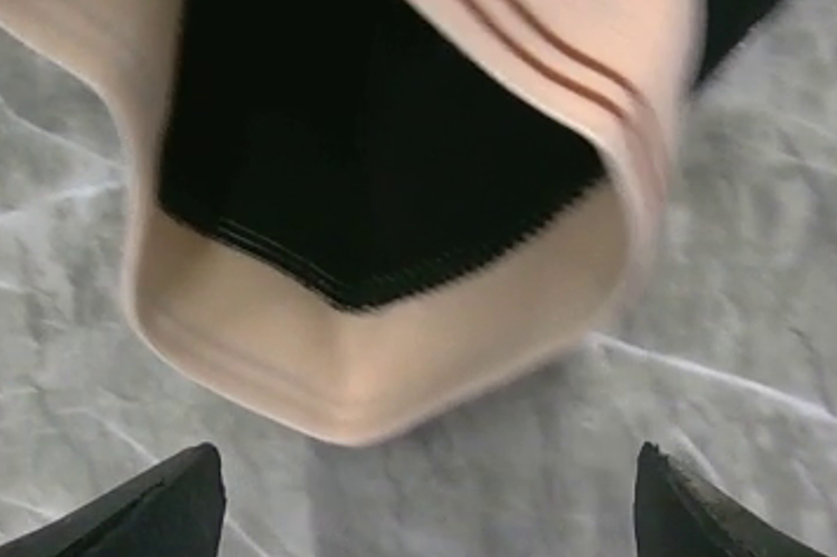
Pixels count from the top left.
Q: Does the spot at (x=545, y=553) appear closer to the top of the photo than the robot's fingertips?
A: No.
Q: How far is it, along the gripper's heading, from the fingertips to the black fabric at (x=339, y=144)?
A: 5 centimetres.
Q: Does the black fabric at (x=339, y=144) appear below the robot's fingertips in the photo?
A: No.
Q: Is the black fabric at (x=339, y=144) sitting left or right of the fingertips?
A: Left.
